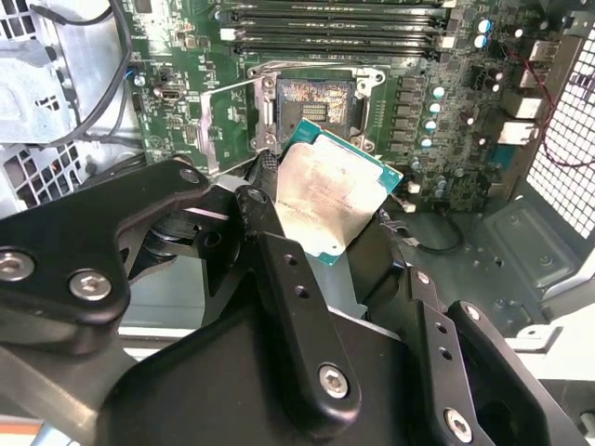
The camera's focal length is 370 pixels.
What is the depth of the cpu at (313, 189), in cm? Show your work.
Real size ≈ 4.2 cm
Endpoints: (278, 168), (368, 222)
Apparent size = √((368 − 278)² + (222 − 168)²) = 105 px
Depth = focal length × real size / apparent size = 370 × 4.2 / 105 = 14.8 cm
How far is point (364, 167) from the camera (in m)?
0.14
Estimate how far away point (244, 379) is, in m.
0.06
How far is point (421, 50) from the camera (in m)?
0.26
